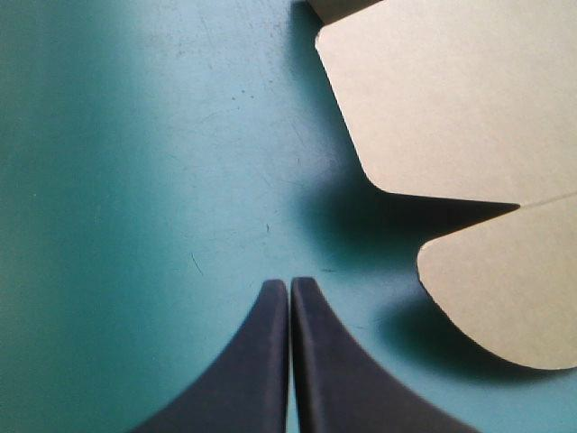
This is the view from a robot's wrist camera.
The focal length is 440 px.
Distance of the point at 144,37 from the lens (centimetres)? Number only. 43.7
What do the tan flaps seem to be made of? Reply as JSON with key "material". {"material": "cardboard"}
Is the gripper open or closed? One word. closed
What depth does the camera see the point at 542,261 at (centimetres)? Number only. 24.6
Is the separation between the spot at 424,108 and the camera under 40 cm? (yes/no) Yes.
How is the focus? slightly soft, fingers blurry
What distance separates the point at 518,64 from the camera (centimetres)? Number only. 28.2
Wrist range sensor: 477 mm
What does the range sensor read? 477 mm
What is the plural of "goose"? geese
